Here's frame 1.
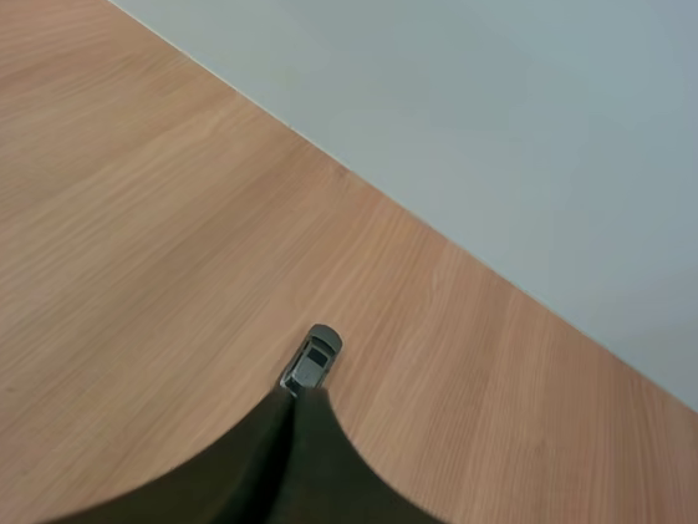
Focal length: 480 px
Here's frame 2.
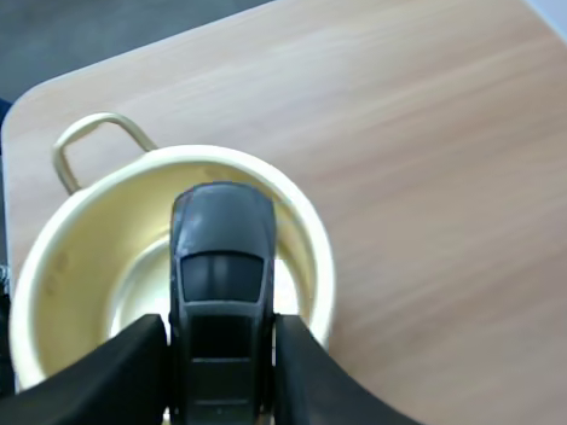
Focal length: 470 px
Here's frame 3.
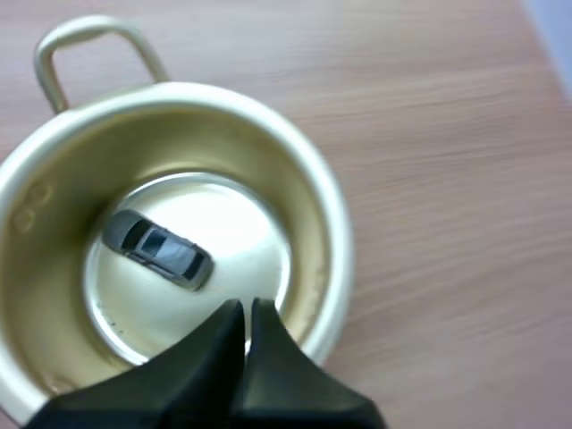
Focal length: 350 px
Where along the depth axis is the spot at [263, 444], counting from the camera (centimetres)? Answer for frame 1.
Looking through the camera, the spot at [263, 444] is about 8.3 cm away.
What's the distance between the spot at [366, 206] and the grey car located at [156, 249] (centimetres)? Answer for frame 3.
From the spot at [366, 206] to the grey car located at [156, 249] it is 14.1 cm.
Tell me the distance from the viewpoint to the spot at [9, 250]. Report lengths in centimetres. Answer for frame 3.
Measured from the camera, the spot at [9, 250] is 15.6 cm away.
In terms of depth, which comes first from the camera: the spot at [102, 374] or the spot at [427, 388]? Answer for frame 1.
In the comparison between the spot at [102, 374] and the spot at [427, 388], the closer to the camera is the spot at [102, 374].
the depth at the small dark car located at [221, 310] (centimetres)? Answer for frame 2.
The small dark car located at [221, 310] has a depth from the camera of 10.6 cm.
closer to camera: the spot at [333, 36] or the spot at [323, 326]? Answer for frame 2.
Between the spot at [323, 326] and the spot at [333, 36], the nearer to the camera turns out to be the spot at [323, 326].
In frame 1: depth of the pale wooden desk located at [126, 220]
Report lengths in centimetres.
Relative to the camera, the pale wooden desk located at [126, 220] sits at a depth of 34.9 cm.
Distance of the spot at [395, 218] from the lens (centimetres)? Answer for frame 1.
From the lens, the spot at [395, 218] is about 48.4 cm away.
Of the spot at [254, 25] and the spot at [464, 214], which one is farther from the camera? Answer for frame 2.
Between the spot at [464, 214] and the spot at [254, 25], the more distant from the lens is the spot at [254, 25].
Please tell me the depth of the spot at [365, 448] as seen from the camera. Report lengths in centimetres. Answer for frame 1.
The scene depth at the spot at [365, 448] is 32.0 cm.
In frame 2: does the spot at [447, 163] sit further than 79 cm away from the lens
No
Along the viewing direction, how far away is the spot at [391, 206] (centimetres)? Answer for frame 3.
In camera coordinates, the spot at [391, 206] has a depth of 24.6 cm.
